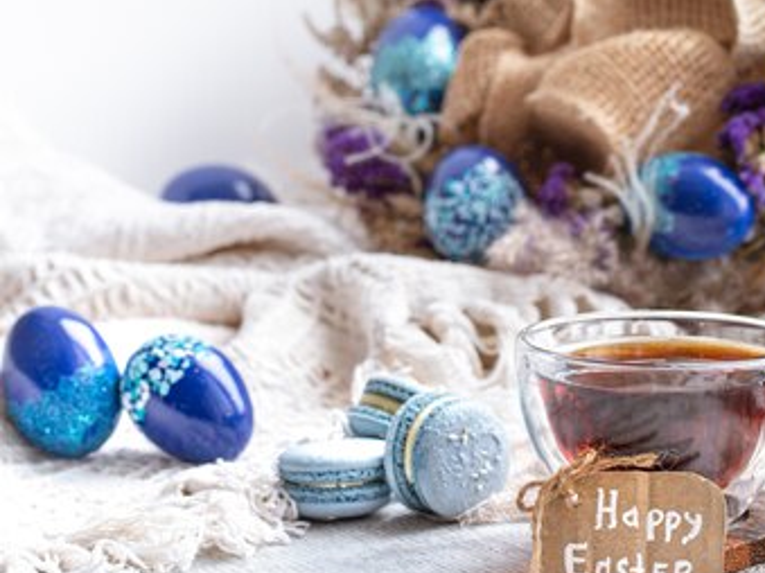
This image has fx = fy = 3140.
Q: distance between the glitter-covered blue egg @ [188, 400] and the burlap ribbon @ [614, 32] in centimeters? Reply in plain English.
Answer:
Roughly 34.0 cm in a straight line.
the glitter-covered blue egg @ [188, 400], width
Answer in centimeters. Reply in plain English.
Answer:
4.1 cm, roughly.
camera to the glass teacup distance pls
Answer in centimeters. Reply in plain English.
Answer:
Approximately 101.2 cm.
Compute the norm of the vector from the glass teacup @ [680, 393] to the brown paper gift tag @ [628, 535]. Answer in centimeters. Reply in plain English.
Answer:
That's roughly 4.9 cm.
